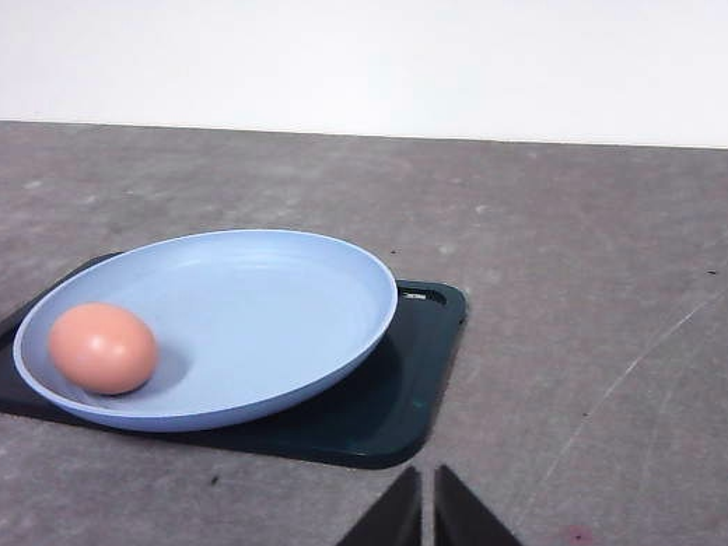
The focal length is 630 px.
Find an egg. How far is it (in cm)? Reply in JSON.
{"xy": [102, 347], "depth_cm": 29.8}
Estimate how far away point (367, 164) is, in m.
0.64
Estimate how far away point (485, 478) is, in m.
0.28
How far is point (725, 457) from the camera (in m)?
0.29
